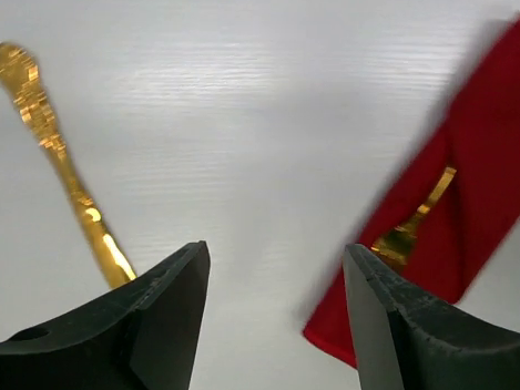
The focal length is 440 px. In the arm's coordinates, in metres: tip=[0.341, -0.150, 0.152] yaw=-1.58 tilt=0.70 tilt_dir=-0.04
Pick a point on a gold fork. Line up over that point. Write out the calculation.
Gold fork: at (16, 70)
Going straight down, the gripper lands at: (276, 190)
Offset right in the picture ≈ -0.159 m
Offset up in the picture ≈ 0.077 m
Picture right, in the arm's axes = (cos(yaw), sin(yaw)) = (cos(-1.58), sin(-1.58)) = (-0.009, -1.000)
Picture up, in the arm's axes = (-sin(yaw), cos(yaw)) = (1.000, -0.009)
Move = offset right × picture right + offset up × picture up = -0.159 × (-0.009, -1.000) + 0.077 × (1.000, -0.009) = (0.078, 0.158) m
New position = tip + move = (0.341, -0.150) + (0.078, 0.158) = (0.419, 0.008) m
Distance to move = √(0.078² + 0.158²) = 0.176 m
Lined up to begin with (within 0.02 m)? 0.176 ≥ 0.02, so no
